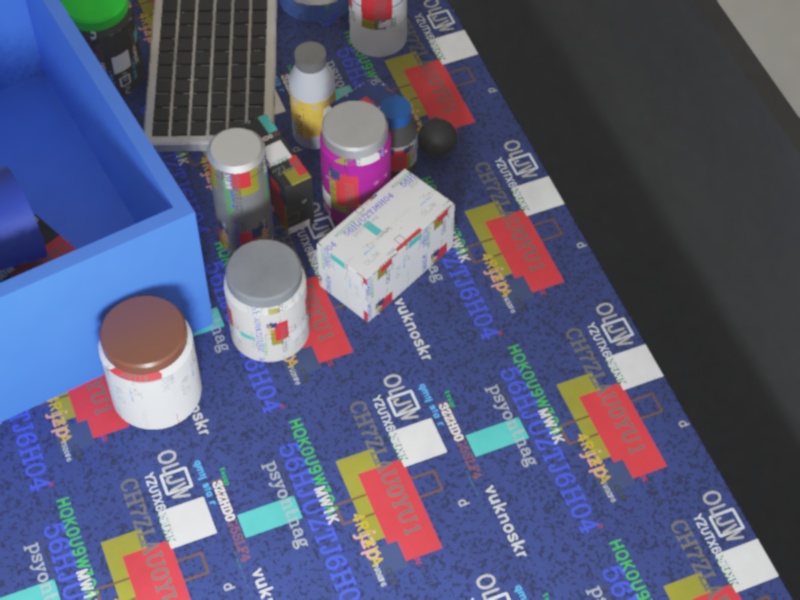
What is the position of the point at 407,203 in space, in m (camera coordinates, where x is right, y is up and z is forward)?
(0.007, 0.089, 1.536)

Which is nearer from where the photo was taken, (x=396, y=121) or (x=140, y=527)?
(x=140, y=527)

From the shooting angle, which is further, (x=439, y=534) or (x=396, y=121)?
(x=396, y=121)

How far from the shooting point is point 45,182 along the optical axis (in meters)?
1.633

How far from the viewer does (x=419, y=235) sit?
4.978 ft

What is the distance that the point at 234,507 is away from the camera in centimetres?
143.3

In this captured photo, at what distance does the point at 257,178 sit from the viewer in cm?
149.5

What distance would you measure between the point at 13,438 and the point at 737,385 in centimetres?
72.0

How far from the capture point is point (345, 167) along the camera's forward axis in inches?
60.03

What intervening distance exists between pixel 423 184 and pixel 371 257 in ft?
0.318

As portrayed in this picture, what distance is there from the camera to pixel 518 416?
148.5 cm

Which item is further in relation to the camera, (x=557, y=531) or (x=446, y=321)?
(x=446, y=321)

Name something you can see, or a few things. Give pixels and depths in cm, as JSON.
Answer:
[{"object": "box", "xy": [285, 177], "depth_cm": 154.8}, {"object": "jar", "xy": [149, 362], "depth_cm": 139.3}]

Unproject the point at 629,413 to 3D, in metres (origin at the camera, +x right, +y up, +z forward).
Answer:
(0.206, -0.102, 1.486)

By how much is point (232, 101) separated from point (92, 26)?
0.159m

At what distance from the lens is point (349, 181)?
154.0 cm

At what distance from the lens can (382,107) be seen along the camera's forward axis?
1.579 metres

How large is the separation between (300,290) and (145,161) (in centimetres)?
17.5
